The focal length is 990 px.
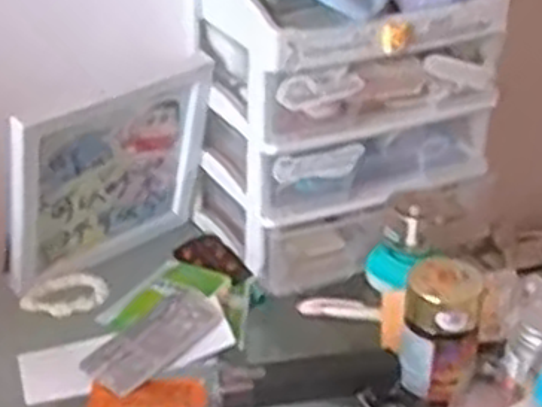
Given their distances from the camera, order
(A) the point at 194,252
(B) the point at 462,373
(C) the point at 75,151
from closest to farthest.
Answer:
(B) the point at 462,373 < (C) the point at 75,151 < (A) the point at 194,252

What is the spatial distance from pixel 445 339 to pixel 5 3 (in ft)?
1.537

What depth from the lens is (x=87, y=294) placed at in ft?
2.533

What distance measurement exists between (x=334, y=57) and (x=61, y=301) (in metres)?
0.277

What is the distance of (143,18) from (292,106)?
28.0 cm

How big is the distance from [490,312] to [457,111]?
174 millimetres

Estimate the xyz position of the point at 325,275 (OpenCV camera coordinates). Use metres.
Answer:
(0.044, 0.058, 0.803)

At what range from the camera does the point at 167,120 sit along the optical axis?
78.6 cm

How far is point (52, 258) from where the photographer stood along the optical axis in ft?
2.576

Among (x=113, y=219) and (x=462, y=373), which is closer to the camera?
(x=462, y=373)

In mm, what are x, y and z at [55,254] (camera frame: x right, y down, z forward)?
(-172, 40, 785)

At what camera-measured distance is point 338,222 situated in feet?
2.529

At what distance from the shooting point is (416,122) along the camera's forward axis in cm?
78.6

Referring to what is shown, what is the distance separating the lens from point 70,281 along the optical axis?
78.0 cm

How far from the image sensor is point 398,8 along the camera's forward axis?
2.379ft

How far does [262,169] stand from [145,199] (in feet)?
0.477

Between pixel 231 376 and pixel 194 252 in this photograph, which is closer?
pixel 231 376

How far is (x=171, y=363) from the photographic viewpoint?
0.688m

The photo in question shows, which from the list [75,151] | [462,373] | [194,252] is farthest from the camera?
[194,252]

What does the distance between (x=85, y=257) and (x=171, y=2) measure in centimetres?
27.6

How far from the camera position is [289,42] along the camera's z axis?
2.224 feet

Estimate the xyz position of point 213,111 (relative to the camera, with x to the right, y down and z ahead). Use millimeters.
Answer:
(-47, -74, 803)
